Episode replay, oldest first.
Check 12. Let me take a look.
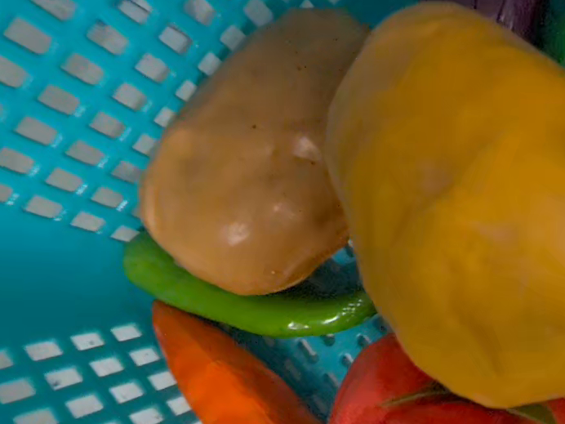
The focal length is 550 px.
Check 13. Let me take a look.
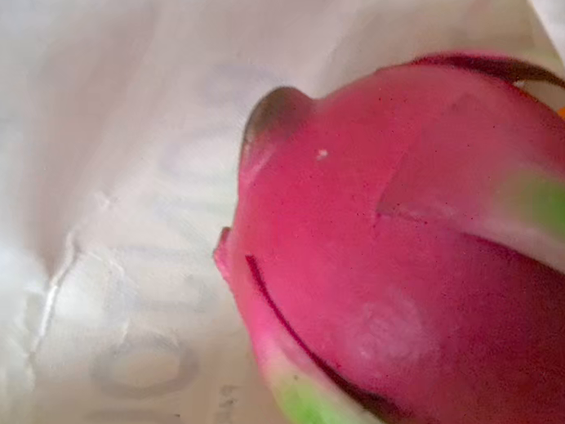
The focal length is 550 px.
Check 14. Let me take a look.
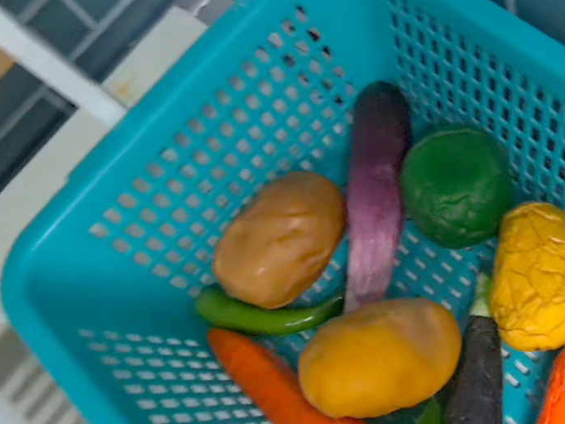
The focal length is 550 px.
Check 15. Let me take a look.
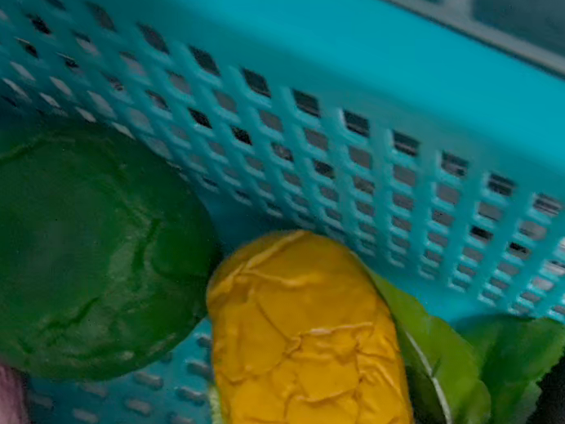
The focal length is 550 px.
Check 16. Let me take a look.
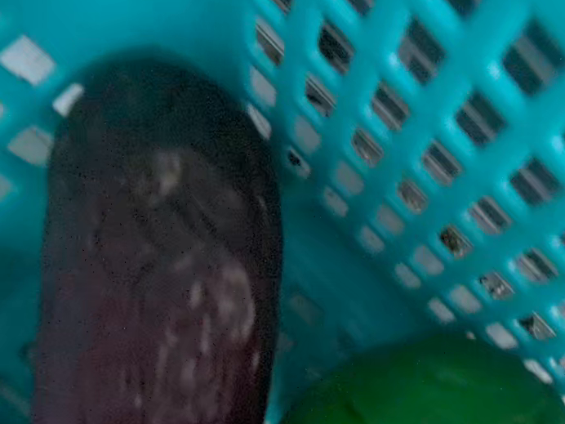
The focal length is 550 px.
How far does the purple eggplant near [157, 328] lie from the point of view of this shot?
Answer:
9.9 cm
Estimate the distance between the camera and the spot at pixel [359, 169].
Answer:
10.4 cm
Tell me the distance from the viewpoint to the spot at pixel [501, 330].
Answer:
10.0 cm
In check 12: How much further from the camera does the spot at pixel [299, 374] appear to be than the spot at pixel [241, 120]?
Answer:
3.8 cm
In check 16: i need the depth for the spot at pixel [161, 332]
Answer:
9.9 cm
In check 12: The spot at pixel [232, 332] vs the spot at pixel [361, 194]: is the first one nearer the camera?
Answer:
No
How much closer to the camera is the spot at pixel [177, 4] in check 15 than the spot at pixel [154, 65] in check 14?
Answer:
41.4 cm
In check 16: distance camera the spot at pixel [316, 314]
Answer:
13.3 cm
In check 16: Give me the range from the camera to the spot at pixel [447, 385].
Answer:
8.7 cm
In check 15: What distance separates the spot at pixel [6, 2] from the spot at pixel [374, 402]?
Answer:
11.6 cm
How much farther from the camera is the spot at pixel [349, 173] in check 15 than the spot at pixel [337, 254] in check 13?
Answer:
5.4 cm
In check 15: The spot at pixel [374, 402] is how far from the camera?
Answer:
14.7 cm
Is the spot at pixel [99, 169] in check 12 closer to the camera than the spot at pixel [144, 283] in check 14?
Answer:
Yes
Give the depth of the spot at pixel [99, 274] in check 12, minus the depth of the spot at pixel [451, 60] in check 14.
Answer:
-9.8 cm
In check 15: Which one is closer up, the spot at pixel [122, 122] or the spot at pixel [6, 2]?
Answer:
The spot at pixel [6, 2]
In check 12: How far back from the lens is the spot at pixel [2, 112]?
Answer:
18.4 cm
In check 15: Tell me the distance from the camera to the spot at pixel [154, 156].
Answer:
17.8 cm
